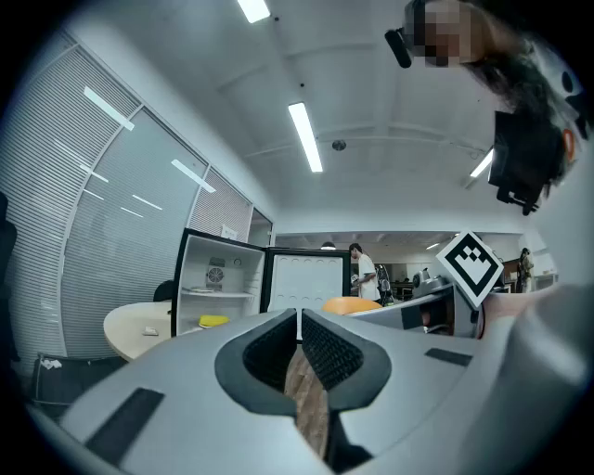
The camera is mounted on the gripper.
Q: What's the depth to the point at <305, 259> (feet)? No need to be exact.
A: 2 feet
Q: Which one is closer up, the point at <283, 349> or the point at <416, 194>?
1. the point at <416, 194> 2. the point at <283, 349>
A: 2
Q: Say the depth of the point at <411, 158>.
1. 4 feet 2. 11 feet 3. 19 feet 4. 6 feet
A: 4
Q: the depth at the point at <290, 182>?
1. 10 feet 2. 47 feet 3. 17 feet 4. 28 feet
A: 1
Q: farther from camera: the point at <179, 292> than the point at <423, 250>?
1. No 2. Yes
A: 1
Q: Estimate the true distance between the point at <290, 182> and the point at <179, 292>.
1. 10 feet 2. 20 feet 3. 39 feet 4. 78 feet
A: 1
